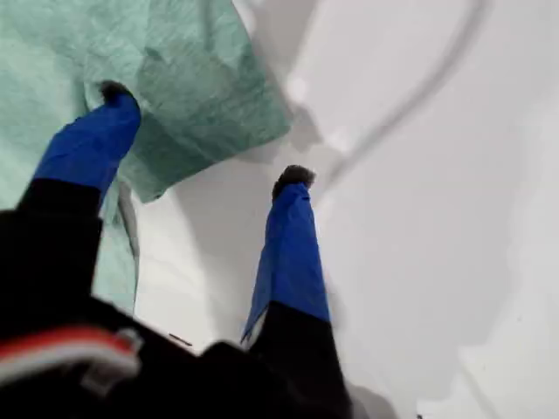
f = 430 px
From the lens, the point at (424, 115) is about 0.178 m away.
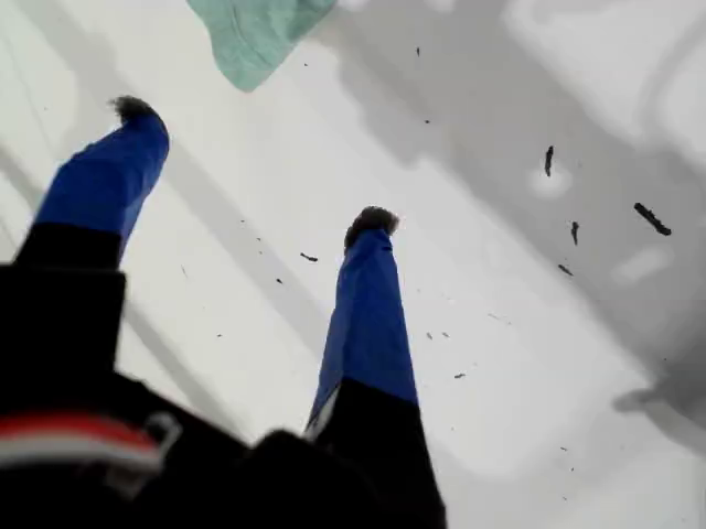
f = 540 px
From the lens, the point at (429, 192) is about 0.231 m away.
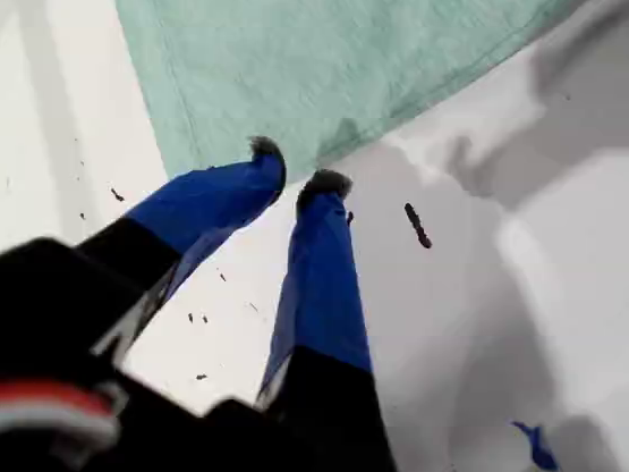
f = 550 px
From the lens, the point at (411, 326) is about 0.183 m away.
